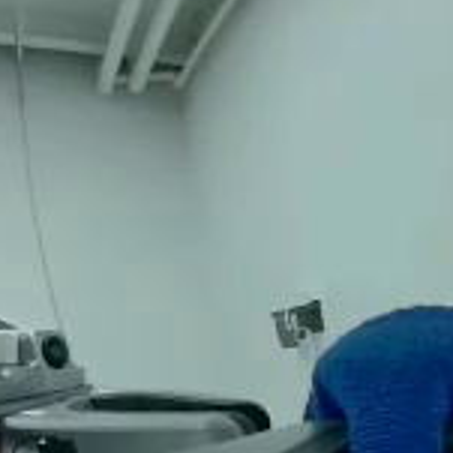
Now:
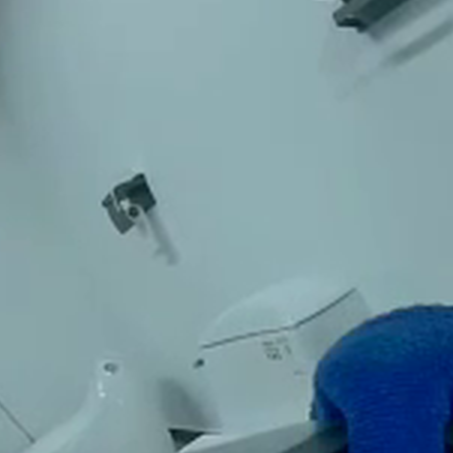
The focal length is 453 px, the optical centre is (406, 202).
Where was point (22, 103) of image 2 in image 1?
[208, 183]
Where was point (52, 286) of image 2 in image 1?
[188, 354]
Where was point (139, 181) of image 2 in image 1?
[314, 307]
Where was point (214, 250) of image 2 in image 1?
hidden
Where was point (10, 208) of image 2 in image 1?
[170, 272]
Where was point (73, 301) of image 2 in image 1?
[203, 374]
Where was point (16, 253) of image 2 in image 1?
[164, 315]
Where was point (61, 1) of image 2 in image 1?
[274, 114]
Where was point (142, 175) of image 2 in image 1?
[318, 302]
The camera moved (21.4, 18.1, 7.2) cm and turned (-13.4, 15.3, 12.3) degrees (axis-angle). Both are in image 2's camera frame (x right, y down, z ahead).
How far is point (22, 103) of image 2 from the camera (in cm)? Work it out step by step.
In image 1: (208, 183)
Lens distortion: too large to triangulate
Estimated depth ≈ 179.5 cm
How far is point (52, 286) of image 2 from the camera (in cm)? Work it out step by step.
In image 1: (188, 354)
Lens distortion: too large to triangulate
Estimated depth ≈ 194.6 cm
